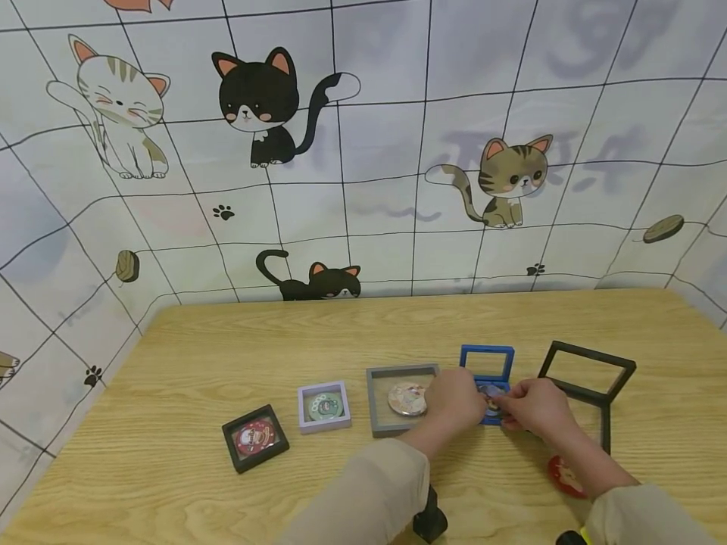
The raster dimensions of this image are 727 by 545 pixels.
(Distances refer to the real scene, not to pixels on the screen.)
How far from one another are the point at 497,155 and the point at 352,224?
0.252 meters

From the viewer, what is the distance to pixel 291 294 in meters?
0.730

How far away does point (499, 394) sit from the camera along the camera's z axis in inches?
19.22

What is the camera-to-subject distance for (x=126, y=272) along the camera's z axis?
1.962 feet

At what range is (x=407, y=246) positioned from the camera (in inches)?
26.15

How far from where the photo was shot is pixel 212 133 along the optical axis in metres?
0.488

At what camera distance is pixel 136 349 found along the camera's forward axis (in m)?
0.627

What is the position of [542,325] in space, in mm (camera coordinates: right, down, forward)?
(311, 104, 643)

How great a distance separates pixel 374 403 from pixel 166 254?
0.464m

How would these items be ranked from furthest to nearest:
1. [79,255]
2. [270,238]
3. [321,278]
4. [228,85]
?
[321,278] > [270,238] > [79,255] > [228,85]

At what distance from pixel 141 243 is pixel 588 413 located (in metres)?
0.751

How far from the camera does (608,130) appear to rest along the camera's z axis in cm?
54.2

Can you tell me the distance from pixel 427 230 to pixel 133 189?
48.1cm

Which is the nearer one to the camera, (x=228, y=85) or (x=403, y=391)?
(x=228, y=85)

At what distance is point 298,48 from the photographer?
17.21 inches

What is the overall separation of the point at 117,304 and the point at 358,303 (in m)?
0.422

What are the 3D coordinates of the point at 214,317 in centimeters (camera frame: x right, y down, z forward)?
(-29.1, 9.9, 68.8)

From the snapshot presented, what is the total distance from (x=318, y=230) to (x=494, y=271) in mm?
346

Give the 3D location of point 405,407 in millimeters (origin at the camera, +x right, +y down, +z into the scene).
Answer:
(58, 206, 497)

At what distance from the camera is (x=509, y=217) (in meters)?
0.626

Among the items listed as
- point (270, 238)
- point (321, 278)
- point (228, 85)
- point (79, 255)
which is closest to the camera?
point (228, 85)

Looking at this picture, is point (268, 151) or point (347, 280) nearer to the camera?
point (268, 151)
